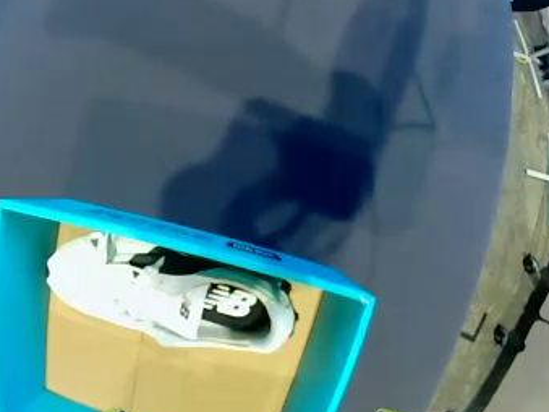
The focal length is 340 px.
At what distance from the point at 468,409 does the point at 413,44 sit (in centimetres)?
166.4

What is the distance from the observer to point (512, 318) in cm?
131.2

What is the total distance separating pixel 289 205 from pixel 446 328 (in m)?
0.296

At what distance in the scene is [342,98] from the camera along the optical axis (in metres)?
0.432

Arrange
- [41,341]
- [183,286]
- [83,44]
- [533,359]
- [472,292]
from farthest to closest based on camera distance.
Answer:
[533,359] > [472,292] > [83,44] > [41,341] > [183,286]

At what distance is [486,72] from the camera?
18.08 inches

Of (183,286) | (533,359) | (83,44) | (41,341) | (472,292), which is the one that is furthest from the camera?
(533,359)

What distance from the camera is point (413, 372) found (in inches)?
17.16

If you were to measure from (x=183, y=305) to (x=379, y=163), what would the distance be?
11.79 inches

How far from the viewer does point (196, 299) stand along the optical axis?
300 millimetres

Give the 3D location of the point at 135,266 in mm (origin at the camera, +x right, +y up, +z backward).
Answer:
(-143, -58, -328)

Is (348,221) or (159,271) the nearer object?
(159,271)

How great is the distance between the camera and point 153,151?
0.407m

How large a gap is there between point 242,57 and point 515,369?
5.444 ft

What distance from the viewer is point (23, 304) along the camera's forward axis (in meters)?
0.316

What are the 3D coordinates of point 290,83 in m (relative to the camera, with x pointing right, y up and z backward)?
(0.022, 0.160, -0.425)

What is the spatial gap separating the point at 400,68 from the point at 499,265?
1.275m

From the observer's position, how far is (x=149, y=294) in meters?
0.307

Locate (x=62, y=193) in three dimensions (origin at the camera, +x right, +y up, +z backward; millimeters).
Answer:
(-277, 30, -394)

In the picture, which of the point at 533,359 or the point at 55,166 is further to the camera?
the point at 533,359

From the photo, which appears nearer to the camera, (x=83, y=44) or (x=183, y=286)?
(x=183, y=286)

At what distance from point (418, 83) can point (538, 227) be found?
1.423 meters

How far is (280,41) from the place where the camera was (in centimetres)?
42.6
